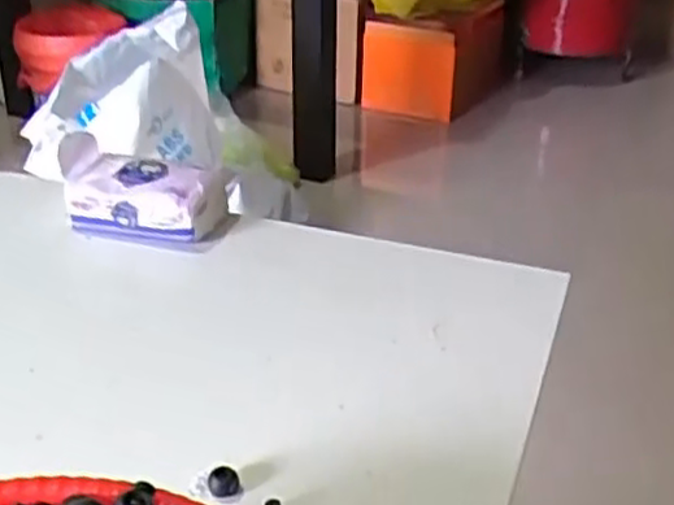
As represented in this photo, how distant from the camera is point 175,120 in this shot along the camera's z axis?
158.5cm

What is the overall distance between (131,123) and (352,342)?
2.805ft

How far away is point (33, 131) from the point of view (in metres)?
1.525

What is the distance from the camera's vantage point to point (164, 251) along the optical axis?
0.689 m

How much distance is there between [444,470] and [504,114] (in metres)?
1.809

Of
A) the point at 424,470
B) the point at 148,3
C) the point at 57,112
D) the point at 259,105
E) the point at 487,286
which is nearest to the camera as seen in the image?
the point at 424,470

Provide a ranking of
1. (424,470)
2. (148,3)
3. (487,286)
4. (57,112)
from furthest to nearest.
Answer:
(148,3) > (57,112) > (487,286) > (424,470)

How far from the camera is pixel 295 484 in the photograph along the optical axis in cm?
46.0

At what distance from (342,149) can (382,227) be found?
0.525 metres

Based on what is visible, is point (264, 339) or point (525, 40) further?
point (525, 40)

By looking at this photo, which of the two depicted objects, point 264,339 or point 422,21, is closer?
point 264,339

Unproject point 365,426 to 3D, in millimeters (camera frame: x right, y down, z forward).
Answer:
(26, 157, 802)

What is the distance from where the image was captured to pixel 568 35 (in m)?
2.292

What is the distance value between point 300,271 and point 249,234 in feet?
0.165

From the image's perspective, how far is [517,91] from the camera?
7.180 feet

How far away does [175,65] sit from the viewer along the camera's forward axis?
4.894ft

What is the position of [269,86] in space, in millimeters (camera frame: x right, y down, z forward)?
(-187, -459, 2447)

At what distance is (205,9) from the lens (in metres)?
2.321

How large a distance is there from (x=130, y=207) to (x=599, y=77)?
6.692 feet

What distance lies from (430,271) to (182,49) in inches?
38.52

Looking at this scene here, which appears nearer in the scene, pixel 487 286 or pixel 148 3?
pixel 487 286

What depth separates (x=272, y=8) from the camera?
2285 mm

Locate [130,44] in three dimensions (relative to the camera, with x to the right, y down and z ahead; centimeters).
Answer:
(-36.0, -36.2, 154.3)
